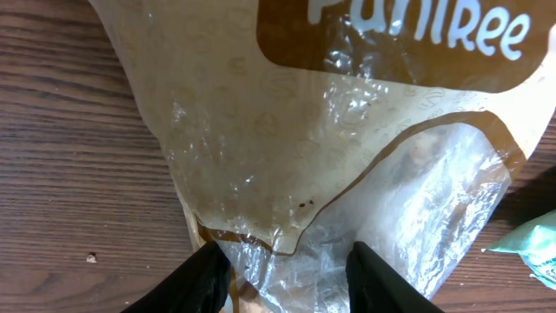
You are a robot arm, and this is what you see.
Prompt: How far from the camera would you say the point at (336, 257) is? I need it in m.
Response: 0.095 m

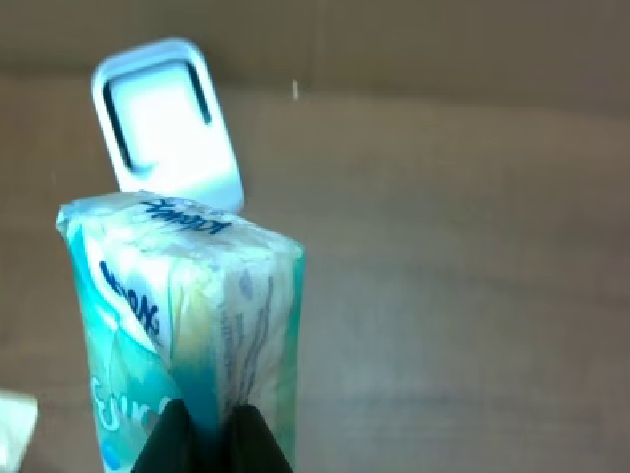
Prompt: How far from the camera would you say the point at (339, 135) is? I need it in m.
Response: 0.468 m

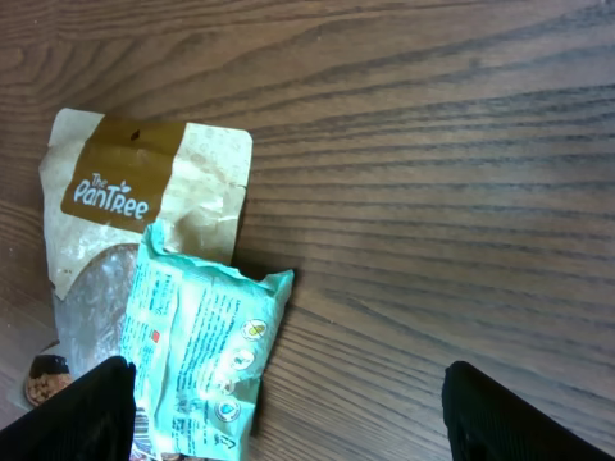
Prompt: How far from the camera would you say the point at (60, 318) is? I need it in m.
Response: 0.247 m

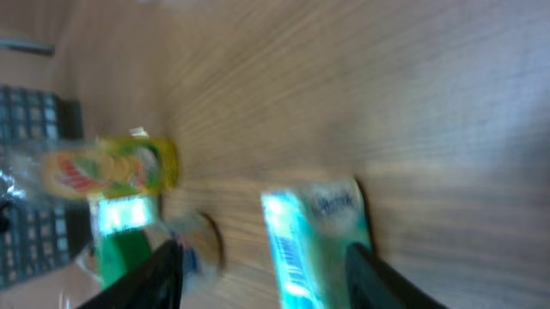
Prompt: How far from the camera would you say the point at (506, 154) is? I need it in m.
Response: 0.112 m

